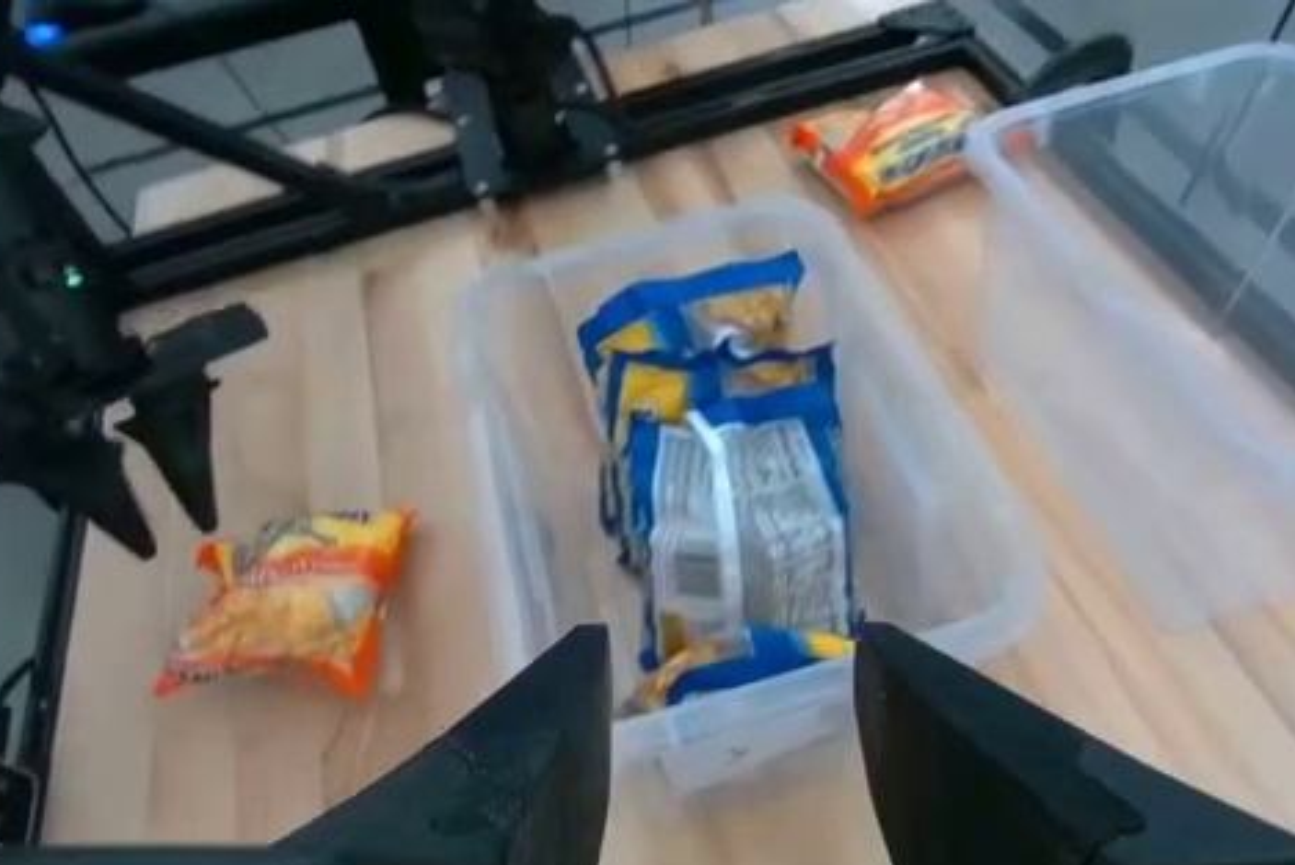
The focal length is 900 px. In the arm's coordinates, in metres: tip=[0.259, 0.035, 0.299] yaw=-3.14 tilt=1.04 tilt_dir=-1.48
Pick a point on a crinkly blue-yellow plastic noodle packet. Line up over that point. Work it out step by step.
Crinkly blue-yellow plastic noodle packet: pixel (735, 473)
Where the gripper would land: below the picture
Error right in the picture: about -0.010 m
Error up in the picture: about 0.207 m
Picture right, in the arm's axes = (cos(yaw), sin(yaw)) = (cos(-3.14), sin(-3.14)) = (-1.000, -0.002)
Picture up, in the arm's axes = (-sin(yaw), cos(yaw)) = (0.002, -1.000)
Move = error right * picture right + error up * picture up = -0.010 * (-1.000, -0.002) + 0.207 * (0.002, -1.000) = (0.010, -0.207) m
Target = tip + move = (0.259, 0.035) + (0.010, -0.207) = (0.269, -0.172) m
Distance to move = sqrt(0.010^2 + (-0.207)^2) = 0.207 m
Lined up already (within 0.02 m)? 0.207 >= 0.02, so no
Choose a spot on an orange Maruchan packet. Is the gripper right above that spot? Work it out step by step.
Orange Maruchan packet: pixel (288, 620)
Where the gripper would land: below the picture
Error right in the picture: about -0.244 m
Error up in the picture: about 0.184 m
Picture right, in the arm's axes = (cos(yaw), sin(yaw)) = (cos(-3.14), sin(-3.14)) = (-1.000, -0.002)
Picture up, in the arm's axes = (-sin(yaw), cos(yaw)) = (0.002, -1.000)
Move = error right * picture right + error up * picture up = -0.244 * (-1.000, -0.002) + 0.184 * (0.002, -1.000) = (0.244, -0.184) m
Target = tip + move = (0.259, 0.035) + (0.244, -0.184) = (0.503, -0.149) m
Distance to move = sqrt(0.244^2 + (-0.184)^2) = 0.306 m
Lined up (within 0.02 m)? 0.306 >= 0.02, so no
